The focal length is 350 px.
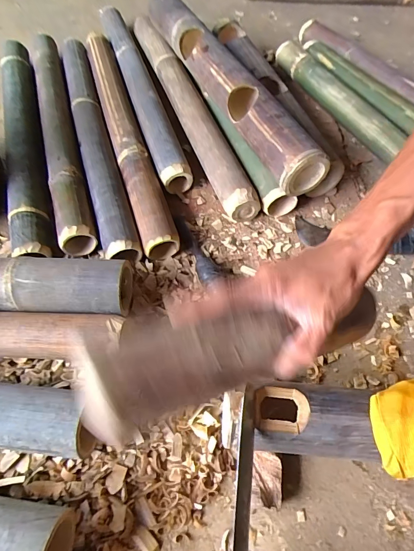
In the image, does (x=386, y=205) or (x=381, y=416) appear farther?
(x=381, y=416)

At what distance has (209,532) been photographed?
40.6 cm

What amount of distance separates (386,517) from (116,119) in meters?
0.744

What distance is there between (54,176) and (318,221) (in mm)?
455

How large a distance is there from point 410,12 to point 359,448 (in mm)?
1053

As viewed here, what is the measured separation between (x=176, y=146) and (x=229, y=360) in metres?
0.493

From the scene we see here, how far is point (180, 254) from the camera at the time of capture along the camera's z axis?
575 mm

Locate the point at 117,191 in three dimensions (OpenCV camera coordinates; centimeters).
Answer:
(-14.9, -14.1, 58.4)

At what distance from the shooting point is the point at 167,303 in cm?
53.7

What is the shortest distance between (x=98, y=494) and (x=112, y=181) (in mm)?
453

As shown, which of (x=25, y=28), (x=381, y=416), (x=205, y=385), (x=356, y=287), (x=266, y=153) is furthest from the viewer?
(x=25, y=28)

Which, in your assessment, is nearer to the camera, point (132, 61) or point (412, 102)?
point (412, 102)

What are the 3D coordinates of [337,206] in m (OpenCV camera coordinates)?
(0.230, -0.123, 0.617)

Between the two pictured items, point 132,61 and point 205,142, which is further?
point 132,61

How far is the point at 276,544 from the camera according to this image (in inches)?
15.66

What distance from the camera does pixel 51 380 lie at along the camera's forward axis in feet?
1.537

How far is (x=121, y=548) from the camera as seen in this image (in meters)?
0.394

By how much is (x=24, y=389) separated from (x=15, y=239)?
24.5 cm

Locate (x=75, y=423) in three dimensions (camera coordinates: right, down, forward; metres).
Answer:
(-0.142, 0.160, 0.379)

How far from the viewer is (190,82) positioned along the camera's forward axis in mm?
721

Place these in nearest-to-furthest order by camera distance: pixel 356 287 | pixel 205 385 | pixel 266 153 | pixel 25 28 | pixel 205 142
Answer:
pixel 205 385 → pixel 356 287 → pixel 266 153 → pixel 205 142 → pixel 25 28

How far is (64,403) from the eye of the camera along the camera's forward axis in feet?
1.286

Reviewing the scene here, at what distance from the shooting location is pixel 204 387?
0.243 m
